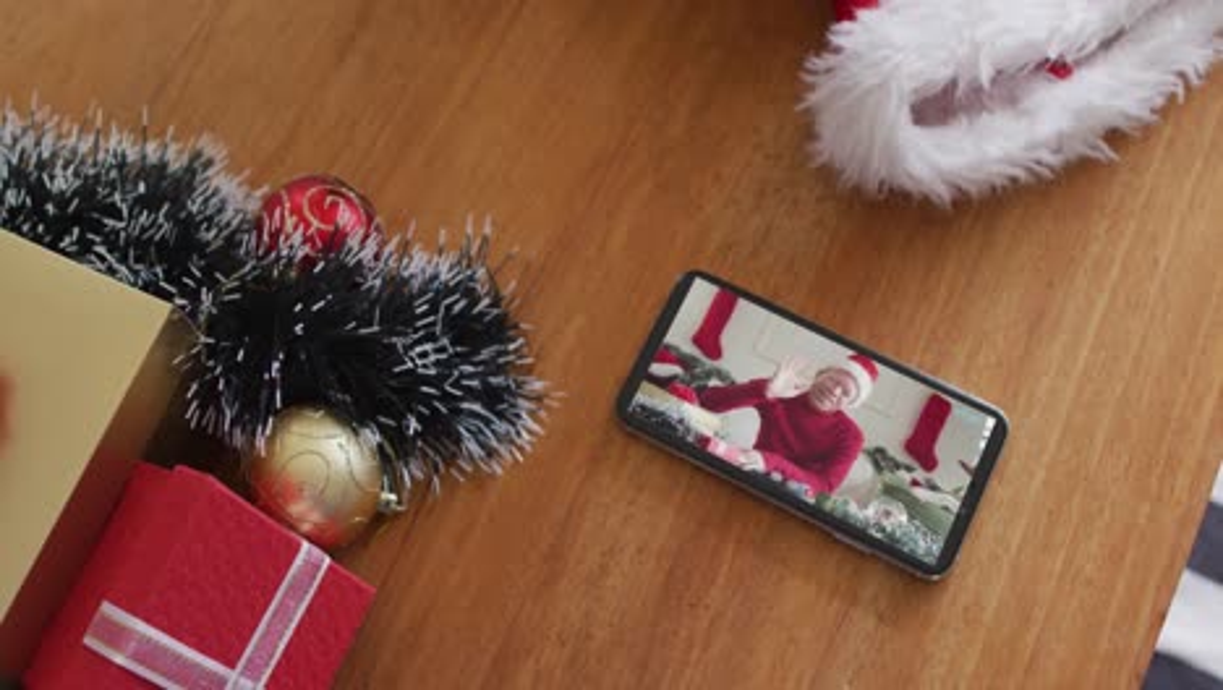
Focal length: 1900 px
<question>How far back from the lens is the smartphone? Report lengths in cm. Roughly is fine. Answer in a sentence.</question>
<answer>The smartphone sits 88 centimetres from the camera.</answer>
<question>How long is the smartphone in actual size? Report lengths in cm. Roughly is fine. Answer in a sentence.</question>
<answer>End to end, the smartphone spans about 17 centimetres.</answer>
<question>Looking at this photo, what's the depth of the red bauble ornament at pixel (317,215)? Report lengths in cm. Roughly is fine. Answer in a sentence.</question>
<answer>In this image, the depth of the red bauble ornament at pixel (317,215) is roughly 85 centimetres.</answer>
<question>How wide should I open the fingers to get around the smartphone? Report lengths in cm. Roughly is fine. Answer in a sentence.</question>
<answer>The estimated width of the smartphone is 8 centimetres.</answer>
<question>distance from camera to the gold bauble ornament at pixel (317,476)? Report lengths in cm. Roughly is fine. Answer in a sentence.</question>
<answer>From the lens, the gold bauble ornament at pixel (317,476) is about 82 centimetres away.</answer>
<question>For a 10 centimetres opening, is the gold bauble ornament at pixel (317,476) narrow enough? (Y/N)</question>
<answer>Y</answer>
